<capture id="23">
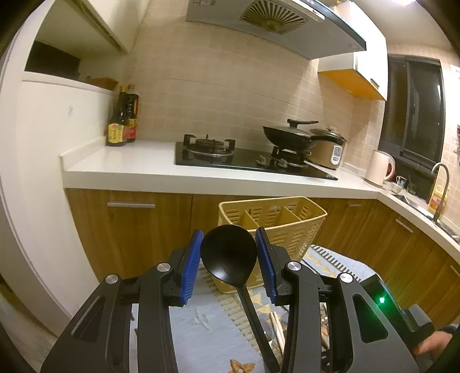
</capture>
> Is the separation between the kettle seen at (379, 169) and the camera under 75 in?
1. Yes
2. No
1. Yes
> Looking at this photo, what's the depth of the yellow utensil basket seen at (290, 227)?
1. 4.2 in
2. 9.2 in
2. 9.2 in
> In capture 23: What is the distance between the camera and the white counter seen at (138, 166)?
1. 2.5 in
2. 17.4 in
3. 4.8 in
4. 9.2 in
2. 17.4 in
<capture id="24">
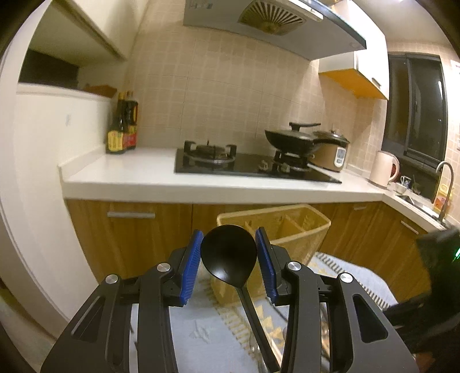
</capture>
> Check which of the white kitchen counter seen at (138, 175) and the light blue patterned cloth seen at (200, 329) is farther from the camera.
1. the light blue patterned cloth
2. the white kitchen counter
2. the white kitchen counter
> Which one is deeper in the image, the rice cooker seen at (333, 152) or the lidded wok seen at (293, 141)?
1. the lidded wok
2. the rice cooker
2. the rice cooker
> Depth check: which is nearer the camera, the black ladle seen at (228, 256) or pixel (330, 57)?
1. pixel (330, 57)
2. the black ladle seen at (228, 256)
2. the black ladle seen at (228, 256)
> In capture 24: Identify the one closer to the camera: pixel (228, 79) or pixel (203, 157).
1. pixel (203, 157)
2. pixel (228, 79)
1. pixel (203, 157)
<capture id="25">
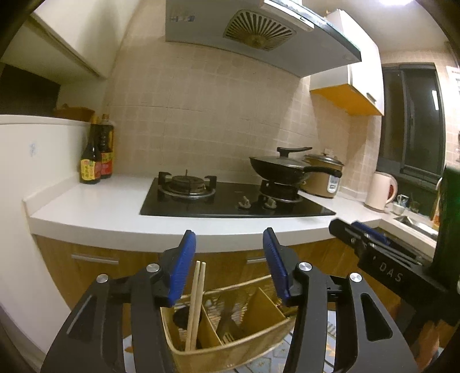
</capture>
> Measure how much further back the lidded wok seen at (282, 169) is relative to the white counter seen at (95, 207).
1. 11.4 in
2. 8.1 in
1. 11.4 in
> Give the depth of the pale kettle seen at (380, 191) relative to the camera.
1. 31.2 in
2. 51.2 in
1. 31.2 in
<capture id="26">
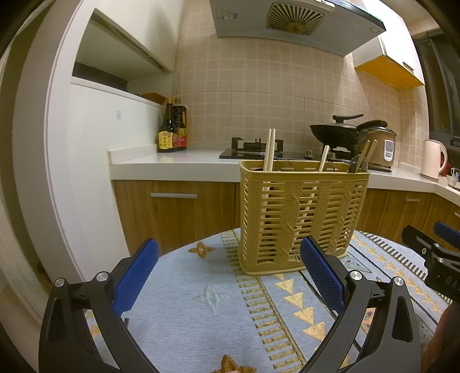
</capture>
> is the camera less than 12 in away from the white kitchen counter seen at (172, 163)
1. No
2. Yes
1. No
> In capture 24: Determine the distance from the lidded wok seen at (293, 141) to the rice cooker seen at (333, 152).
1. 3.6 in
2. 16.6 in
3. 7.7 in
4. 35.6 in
2. 16.6 in
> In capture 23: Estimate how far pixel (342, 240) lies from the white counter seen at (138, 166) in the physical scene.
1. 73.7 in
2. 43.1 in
2. 43.1 in
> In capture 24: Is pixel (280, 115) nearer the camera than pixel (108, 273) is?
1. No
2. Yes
1. No
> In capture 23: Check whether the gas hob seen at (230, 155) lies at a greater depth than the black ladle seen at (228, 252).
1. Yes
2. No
1. Yes
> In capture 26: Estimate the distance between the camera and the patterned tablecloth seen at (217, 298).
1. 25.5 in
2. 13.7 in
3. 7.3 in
3. 7.3 in
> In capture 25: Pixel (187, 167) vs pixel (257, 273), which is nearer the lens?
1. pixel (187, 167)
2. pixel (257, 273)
2. pixel (257, 273)
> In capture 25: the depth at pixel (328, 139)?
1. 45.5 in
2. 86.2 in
1. 45.5 in
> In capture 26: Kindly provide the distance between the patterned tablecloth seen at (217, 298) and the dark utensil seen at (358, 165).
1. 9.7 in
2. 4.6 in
1. 9.7 in
